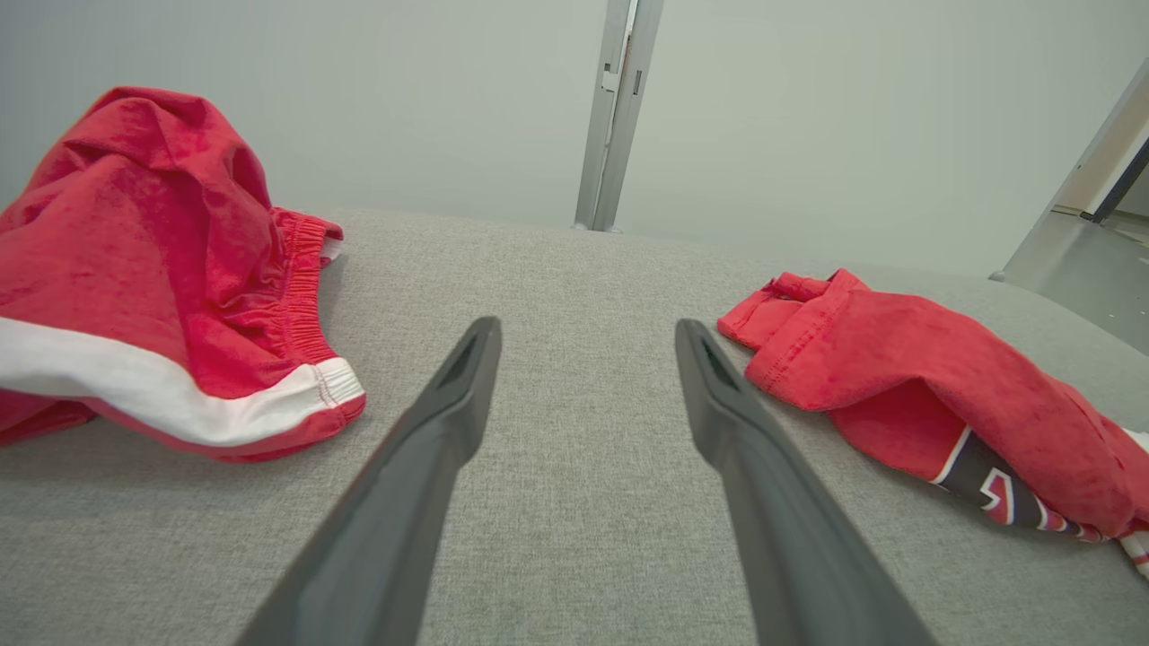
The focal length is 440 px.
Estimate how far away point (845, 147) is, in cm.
78.0
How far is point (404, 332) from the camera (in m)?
0.270
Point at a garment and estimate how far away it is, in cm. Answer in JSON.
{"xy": [935, 397], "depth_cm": 22.3}
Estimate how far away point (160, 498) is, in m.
0.172
